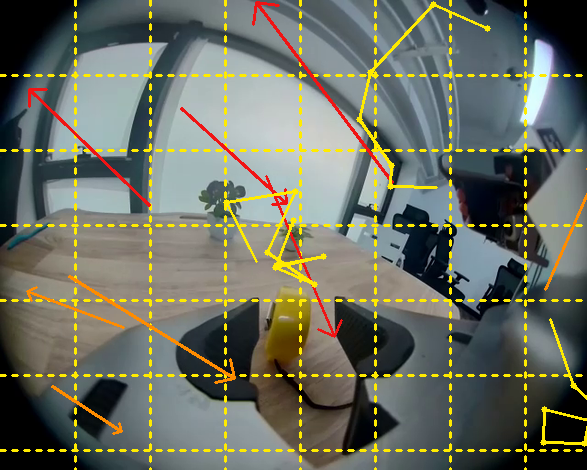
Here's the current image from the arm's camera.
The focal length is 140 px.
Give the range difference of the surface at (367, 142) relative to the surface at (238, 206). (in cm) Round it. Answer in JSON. {"result_cm": 81}
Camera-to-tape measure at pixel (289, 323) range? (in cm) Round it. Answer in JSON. {"result_cm": 11}
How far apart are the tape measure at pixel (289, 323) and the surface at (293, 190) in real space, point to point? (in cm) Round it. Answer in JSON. {"result_cm": 104}
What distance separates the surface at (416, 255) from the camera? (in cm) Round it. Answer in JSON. {"result_cm": 130}
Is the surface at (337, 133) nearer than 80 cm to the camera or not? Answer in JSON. {"result": false}
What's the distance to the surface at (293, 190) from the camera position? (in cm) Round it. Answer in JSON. {"result_cm": 105}
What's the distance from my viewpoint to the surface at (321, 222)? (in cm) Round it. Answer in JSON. {"result_cm": 136}
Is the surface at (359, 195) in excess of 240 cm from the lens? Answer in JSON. {"result": false}
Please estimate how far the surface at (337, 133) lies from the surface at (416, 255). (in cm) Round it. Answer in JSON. {"result_cm": 157}
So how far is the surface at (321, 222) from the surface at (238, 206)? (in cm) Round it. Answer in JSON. {"result_cm": 109}
